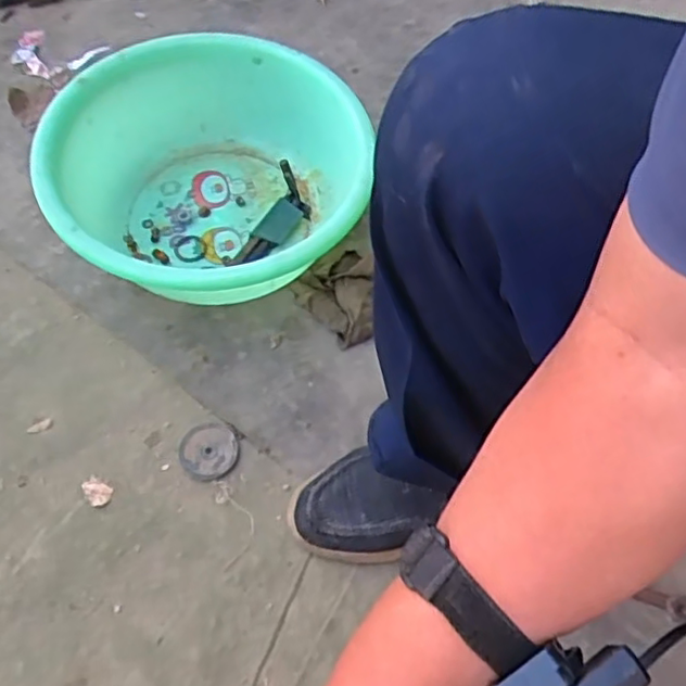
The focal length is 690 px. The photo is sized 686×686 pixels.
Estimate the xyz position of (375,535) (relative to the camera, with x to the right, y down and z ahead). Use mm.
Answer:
(29, 173, 618)

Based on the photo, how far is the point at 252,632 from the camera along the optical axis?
2.020 ft

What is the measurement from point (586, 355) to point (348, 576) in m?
0.437

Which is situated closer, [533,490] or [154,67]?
[533,490]

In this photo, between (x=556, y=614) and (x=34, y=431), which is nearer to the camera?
(x=556, y=614)

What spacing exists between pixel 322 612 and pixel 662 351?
1.547 ft

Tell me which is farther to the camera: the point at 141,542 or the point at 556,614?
the point at 141,542

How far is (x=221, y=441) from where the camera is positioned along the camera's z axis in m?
0.692

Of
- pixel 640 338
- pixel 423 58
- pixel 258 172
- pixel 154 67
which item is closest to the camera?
pixel 640 338

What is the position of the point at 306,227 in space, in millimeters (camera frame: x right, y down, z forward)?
(-44, -140, 832)

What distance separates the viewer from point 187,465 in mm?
679

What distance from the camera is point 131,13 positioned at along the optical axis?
3.253ft

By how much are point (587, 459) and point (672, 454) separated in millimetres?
30

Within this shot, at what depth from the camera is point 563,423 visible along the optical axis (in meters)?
0.271

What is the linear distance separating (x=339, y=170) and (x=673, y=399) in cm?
70.1

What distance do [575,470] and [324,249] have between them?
45.3cm

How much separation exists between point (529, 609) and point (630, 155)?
183 millimetres

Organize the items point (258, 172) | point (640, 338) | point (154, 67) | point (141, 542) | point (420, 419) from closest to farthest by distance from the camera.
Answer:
point (640, 338), point (420, 419), point (141, 542), point (154, 67), point (258, 172)

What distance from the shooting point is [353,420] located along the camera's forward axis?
0.710 m

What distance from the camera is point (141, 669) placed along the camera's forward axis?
588mm

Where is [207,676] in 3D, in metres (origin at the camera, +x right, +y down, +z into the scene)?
(-0.116, 0.286, 0.589)

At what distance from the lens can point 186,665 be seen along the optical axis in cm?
58.9

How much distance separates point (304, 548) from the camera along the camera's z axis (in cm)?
64.5
